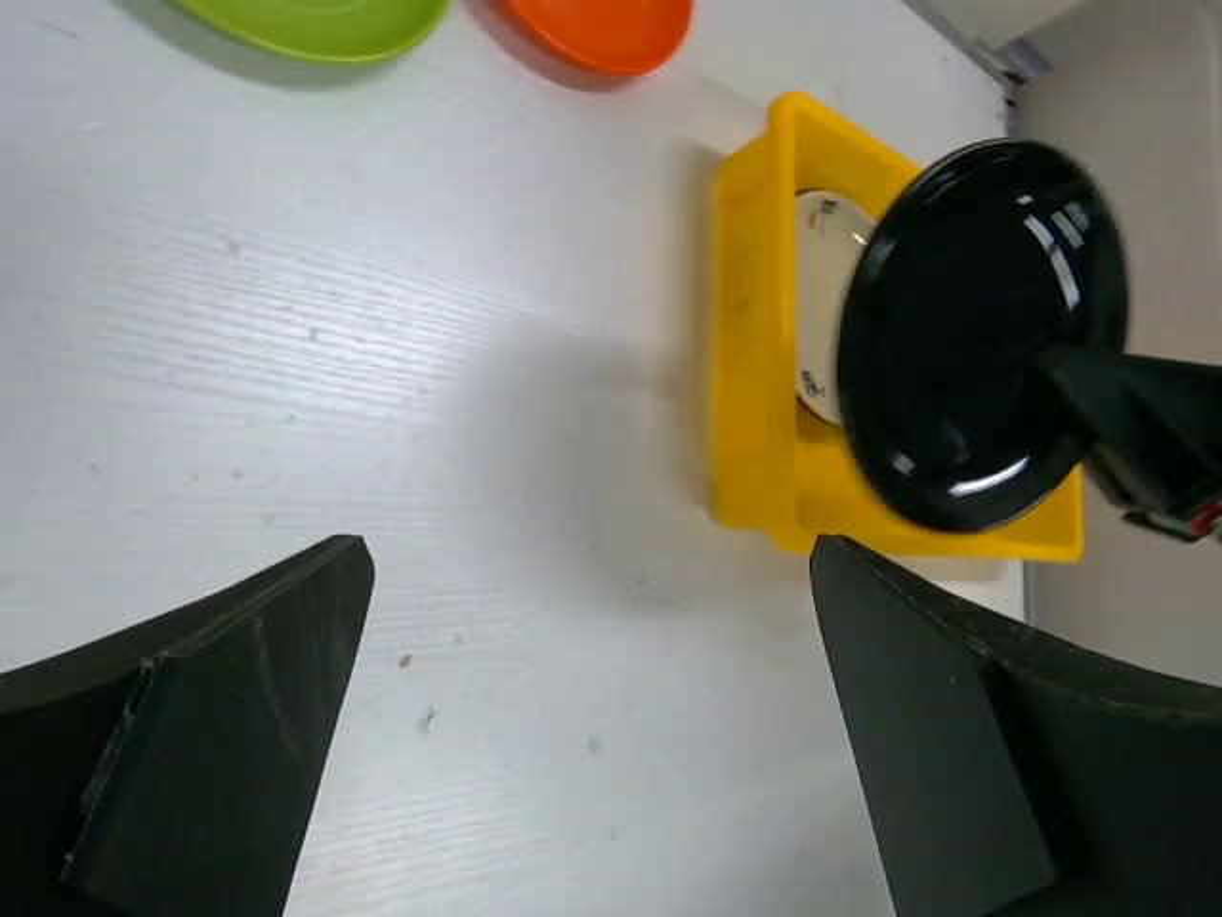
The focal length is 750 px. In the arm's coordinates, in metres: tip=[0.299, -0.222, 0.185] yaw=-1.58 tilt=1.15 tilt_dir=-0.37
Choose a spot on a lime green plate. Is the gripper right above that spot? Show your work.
Lime green plate: at (308, 29)
Spot straight below the gripper: (319, 561)
Error right in the image ≈ -0.020 m
Error up in the image ≈ 0.205 m
Image right, in the arm's axes = (cos(yaw), sin(yaw)) = (cos(-1.58), sin(-1.58)) = (-0.009, -1.000)
Image up, in the arm's axes = (-sin(yaw), cos(yaw)) = (1.000, -0.009)
Move = error right × image right + error up × image up = -0.020 × (-0.009, -1.000) + 0.205 × (1.000, -0.009) = (0.205, 0.018) m
New position = tip + move = (0.299, -0.222) + (0.205, 0.018) = (0.504, -0.204) m
Distance to move = √(0.205² + 0.018²) = 0.206 m
Lined up (within 0.02 m)? 0.206 ≥ 0.02, so no
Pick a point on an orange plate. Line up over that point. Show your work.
Orange plate: at (608, 37)
Spot straight below the gripper: (319, 561)
Error right in the image ≈ 0.127 m
Error up in the image ≈ 0.269 m
Image right, in the arm's axes = (cos(yaw), sin(yaw)) = (cos(-1.58), sin(-1.58)) = (-0.009, -1.000)
Image up, in the arm's axes = (-sin(yaw), cos(yaw)) = (1.000, -0.009)
Move = error right × image right + error up × image up = 0.127 × (-0.009, -1.000) + 0.269 × (1.000, -0.009) = (0.268, -0.129) m
New position = tip + move = (0.299, -0.222) + (0.268, -0.129) = (0.567, -0.351) m
Distance to move = √(0.268² + (-0.129)²) = 0.297 m
Lined up before moving (within 0.02 m)? 0.297 ≥ 0.02, so no
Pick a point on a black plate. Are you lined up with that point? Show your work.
Black plate: at (990, 262)
Spot straight below the gripper: (319, 561)
Error right in the image ≈ 0.207 m
Error up in the image ≈ 0.118 m
Image right, in the arm's axes = (cos(yaw), sin(yaw)) = (cos(-1.58), sin(-1.58)) = (-0.009, -1.000)
Image up, in the arm's axes = (-sin(yaw), cos(yaw)) = (1.000, -0.009)
Move = error right × image right + error up × image up = 0.207 × (-0.009, -1.000) + 0.118 × (1.000, -0.009) = (0.116, -0.208) m
New position = tip + move = (0.299, -0.222) + (0.116, -0.208) = (0.415, -0.430) m
Distance to move = √(0.116² + (-0.208)²) = 0.238 m
Lined up (within 0.02 m)? 0.238 ≥ 0.02, so no
